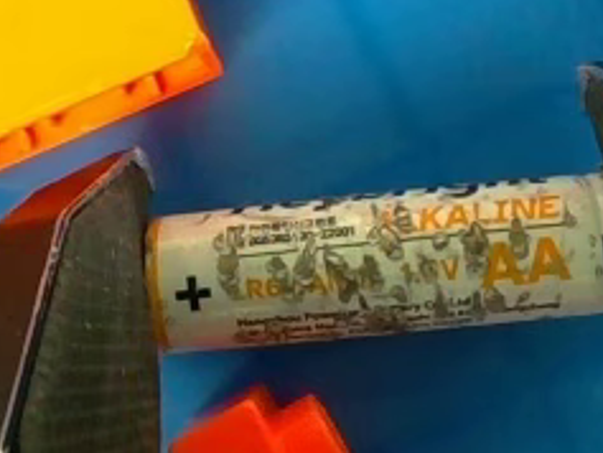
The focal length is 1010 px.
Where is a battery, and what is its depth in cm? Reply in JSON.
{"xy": [507, 250], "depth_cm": 9.6}
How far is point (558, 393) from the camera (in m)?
0.11
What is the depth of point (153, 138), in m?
0.12
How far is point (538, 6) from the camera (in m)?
0.11
